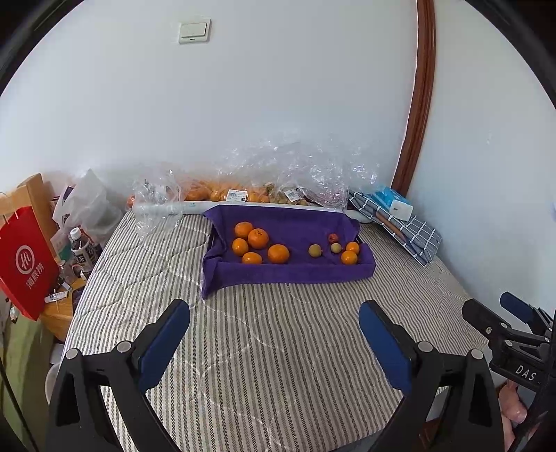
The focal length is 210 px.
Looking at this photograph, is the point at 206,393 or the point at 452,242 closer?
the point at 206,393

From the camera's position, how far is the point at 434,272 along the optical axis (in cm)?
45.8

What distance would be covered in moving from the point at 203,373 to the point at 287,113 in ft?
2.160

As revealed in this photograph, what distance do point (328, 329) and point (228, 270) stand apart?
0.616 ft

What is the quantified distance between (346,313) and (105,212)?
689 millimetres

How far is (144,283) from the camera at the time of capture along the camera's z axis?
32.9 cm

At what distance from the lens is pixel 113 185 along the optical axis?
555mm

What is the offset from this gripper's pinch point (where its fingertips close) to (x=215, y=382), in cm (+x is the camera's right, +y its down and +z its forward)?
(-7.5, 14.5, 9.1)

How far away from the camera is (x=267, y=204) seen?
53.9cm

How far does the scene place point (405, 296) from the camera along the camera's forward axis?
38.3 centimetres

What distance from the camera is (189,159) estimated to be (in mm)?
579

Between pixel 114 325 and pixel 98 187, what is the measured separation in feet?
1.452

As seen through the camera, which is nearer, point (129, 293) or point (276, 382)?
point (276, 382)

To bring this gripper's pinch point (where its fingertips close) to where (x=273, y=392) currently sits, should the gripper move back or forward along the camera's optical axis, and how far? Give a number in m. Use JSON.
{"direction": "forward", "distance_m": 0.092}

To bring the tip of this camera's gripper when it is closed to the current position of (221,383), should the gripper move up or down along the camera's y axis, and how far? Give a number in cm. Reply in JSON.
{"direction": "down", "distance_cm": 14.5}

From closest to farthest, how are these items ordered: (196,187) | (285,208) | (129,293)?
(129,293), (285,208), (196,187)

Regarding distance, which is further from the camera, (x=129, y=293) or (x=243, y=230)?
(x=243, y=230)

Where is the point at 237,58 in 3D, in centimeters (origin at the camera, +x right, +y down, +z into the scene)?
(-10.4, -51.1, 43.1)

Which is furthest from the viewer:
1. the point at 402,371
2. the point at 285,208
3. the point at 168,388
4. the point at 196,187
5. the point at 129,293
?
the point at 196,187

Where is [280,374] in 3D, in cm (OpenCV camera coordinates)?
(0.8, 17.6, 24.4)

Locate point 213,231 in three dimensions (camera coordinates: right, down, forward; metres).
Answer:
(-0.126, -0.021, 0.434)

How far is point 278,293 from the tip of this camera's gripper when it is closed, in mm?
237

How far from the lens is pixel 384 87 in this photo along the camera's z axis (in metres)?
0.532

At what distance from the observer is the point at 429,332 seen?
30.4 centimetres

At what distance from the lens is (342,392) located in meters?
0.225

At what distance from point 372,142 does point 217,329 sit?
75.3cm

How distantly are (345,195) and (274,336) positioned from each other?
42.9 centimetres
